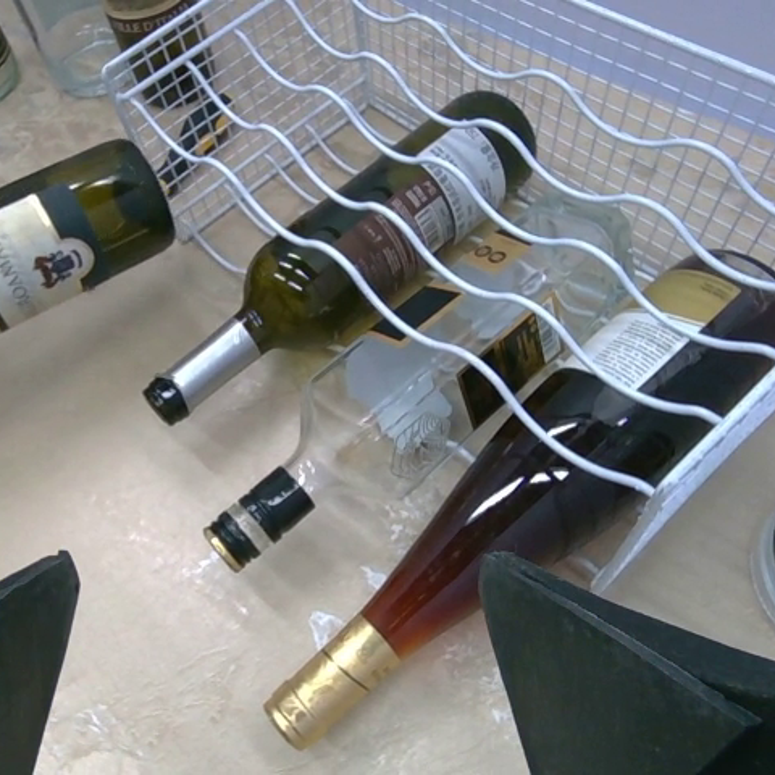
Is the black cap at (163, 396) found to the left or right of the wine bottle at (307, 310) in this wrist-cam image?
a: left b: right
a
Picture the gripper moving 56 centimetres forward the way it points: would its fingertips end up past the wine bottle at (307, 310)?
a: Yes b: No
a
